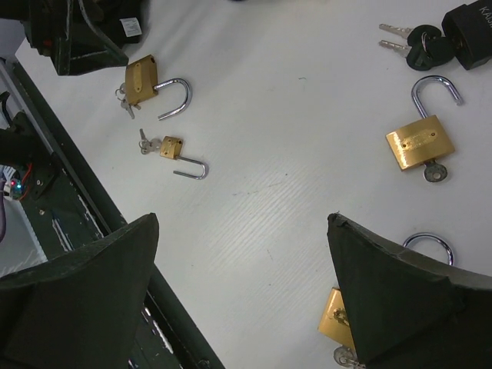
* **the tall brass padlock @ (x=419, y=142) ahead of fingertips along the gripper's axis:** 12.7 centimeters
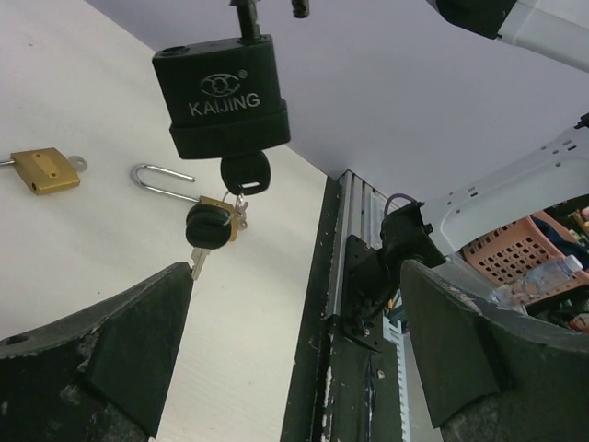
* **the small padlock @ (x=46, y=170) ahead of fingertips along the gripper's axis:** 17.5 centimeters
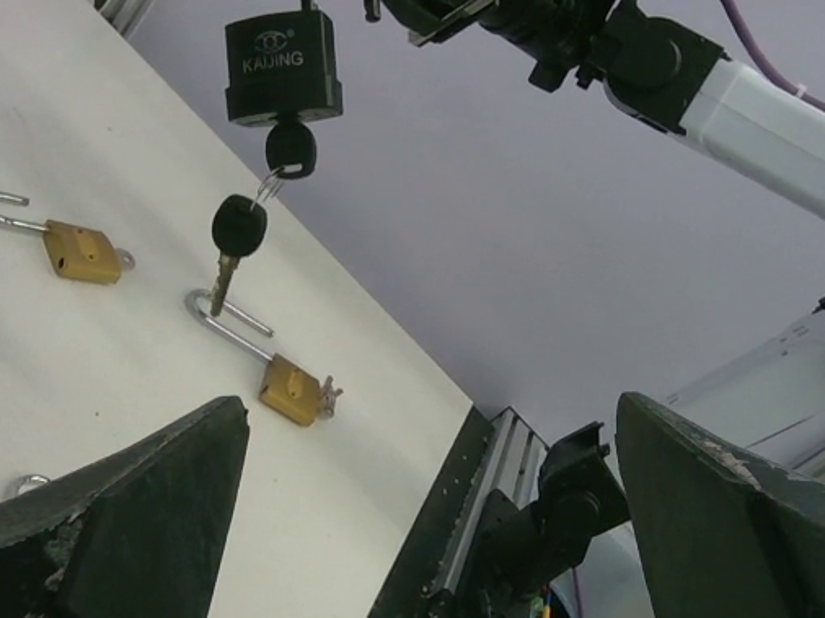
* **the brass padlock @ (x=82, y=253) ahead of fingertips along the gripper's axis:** 23.6 centimeters
